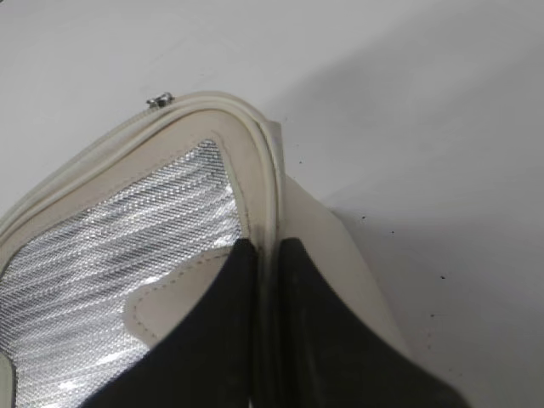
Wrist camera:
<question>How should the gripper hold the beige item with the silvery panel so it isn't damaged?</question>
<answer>Pinch its edge gently, without yanking.</answer>
<question>the depth at the spot at (264, 255)? (Unit: mm)</question>
<answer>112 millimetres</answer>
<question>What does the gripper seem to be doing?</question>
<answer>It seems to be gripping the edge of a soft beige item with a silvery panel, perhaps to pick it up or move it.</answer>
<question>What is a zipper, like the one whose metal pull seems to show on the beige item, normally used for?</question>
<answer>It is used to open and close things such as bags, pouches or clothes.</answer>
<question>Is it the case that the point at (294, 249) is closer to the camera than the point at (1, 87)? Yes or no?</question>
<answer>Yes</answer>
<question>Say the depth of the point at (325, 153). (Unit: mm)</question>
<answer>232 millimetres</answer>
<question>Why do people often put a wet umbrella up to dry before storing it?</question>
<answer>Drying it first helps prevent mould, bad smells and rust.</answer>
